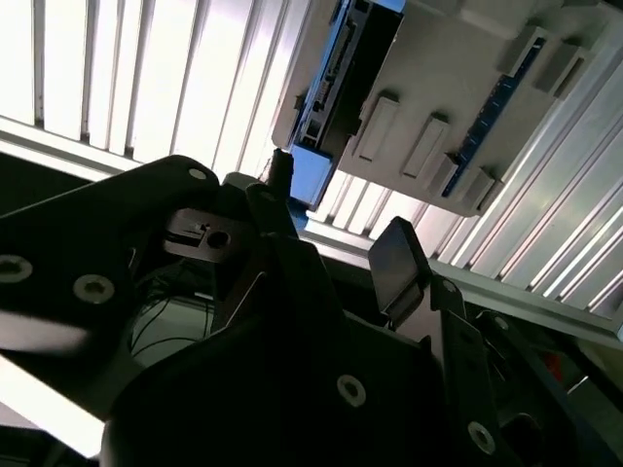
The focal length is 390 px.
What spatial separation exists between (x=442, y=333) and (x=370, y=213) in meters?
0.29

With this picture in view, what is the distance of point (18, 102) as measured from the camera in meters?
0.33

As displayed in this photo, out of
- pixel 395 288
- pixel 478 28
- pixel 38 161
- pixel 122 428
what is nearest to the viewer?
pixel 122 428

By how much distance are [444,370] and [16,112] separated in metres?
0.41

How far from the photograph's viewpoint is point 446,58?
29.3 cm

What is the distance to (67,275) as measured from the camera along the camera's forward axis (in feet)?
0.22

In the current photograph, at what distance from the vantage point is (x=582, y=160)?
1.118 feet

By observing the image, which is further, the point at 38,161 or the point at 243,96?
the point at 38,161

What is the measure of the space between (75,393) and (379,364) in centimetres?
5.7

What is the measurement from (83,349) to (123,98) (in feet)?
1.05

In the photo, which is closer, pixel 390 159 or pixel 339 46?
pixel 339 46

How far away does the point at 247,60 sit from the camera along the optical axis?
309 millimetres

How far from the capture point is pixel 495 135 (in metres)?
0.32

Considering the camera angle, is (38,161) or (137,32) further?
(38,161)

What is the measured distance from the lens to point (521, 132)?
1.056 ft

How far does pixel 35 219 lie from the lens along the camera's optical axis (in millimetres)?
73

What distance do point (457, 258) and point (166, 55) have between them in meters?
0.33

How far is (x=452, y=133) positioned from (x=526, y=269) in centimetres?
18.6

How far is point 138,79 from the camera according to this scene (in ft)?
1.04

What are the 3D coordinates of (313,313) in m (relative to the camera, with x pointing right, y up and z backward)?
(0.001, -0.017, -0.078)

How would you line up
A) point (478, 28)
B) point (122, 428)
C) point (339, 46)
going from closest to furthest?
1. point (122, 428)
2. point (339, 46)
3. point (478, 28)

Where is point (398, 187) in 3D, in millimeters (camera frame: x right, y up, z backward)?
(80, 39, -351)

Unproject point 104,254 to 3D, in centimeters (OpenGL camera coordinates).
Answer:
(-3.9, -0.5, -7.3)
